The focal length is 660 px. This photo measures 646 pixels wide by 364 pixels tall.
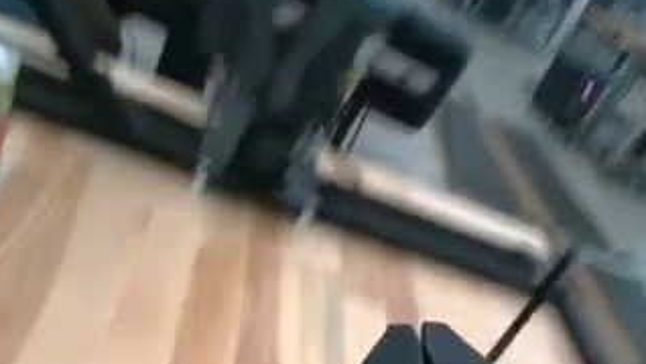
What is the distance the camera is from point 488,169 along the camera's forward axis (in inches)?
141.96

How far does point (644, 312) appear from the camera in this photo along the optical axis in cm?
287.7

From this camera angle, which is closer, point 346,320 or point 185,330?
point 185,330

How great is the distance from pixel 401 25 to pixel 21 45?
1.553 ft

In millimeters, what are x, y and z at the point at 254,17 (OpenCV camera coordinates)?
(-32, -76, 318)

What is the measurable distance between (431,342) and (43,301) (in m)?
0.397

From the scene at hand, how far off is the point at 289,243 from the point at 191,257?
11.0 cm

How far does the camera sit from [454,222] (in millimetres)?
784

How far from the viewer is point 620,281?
10.124 ft

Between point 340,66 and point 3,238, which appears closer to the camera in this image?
point 340,66

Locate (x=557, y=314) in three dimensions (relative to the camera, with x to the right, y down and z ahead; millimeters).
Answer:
(263, 148, 718)

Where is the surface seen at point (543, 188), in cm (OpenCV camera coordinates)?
(127.2, 3.9, 376.5)

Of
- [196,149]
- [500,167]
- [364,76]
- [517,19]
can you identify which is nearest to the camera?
[364,76]

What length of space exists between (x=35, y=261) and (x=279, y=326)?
0.599 feet

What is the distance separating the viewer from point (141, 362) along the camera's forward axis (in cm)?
42.0

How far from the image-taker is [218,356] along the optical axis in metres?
0.454

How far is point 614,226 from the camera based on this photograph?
3708 millimetres

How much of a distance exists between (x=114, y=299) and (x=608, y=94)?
500.0cm

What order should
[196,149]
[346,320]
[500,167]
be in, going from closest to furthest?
[346,320]
[196,149]
[500,167]

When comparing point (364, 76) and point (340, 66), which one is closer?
point (340, 66)

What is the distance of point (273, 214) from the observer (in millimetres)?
647

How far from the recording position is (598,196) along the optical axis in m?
4.078

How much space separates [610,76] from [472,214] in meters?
4.544
